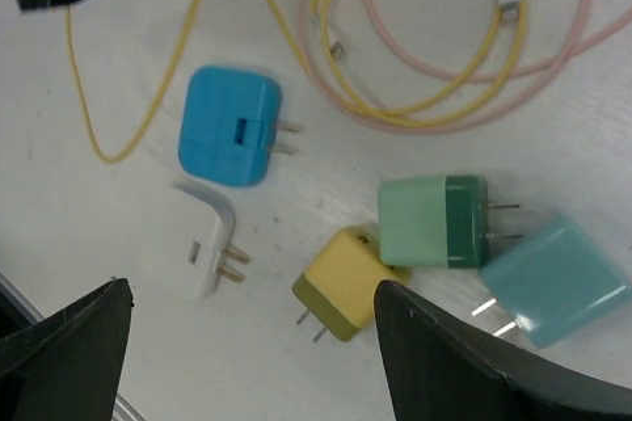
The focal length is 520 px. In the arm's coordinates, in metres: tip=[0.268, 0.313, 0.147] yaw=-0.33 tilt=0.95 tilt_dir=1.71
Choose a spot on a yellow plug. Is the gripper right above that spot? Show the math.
Yellow plug: at (335, 287)
Going straight down, the gripper lands at: (378, 256)
Gap right in the image ≈ -0.021 m
Gap up in the image ≈ -0.017 m
Image right, in the arm's axes = (cos(yaw), sin(yaw)) = (cos(-0.33), sin(-0.33)) = (0.946, -0.324)
Image up, in the arm's axes = (-sin(yaw), cos(yaw)) = (0.324, 0.946)
Move = gap right × image right + gap up × image up = -0.021 × (0.946, -0.324) + (-0.017) × (0.324, 0.946) = (-0.025, -0.009) m
New position = tip + move = (0.268, 0.313) + (-0.025, -0.009) = (0.243, 0.304) m
Length of the move = √((-0.025)² + (-0.009)²) = 0.027 m
Lined up (within 0.02 m)? 0.027 ≥ 0.02, so no
